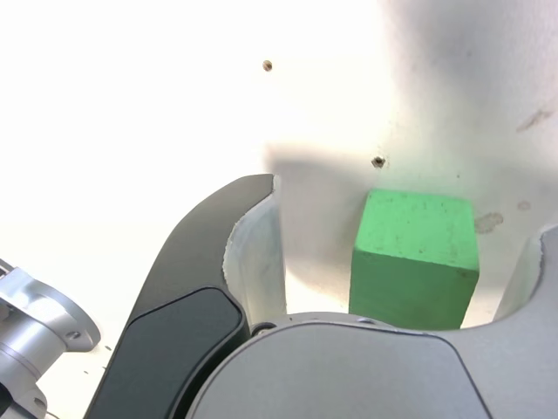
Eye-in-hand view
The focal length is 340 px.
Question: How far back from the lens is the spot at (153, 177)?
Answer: About 19.1cm

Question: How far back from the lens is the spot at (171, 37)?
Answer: About 13.8cm

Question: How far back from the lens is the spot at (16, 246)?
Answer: About 30.9cm

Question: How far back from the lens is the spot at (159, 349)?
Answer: About 6.3cm

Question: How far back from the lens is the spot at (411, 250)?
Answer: About 11.2cm

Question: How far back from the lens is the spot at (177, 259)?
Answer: About 8.2cm

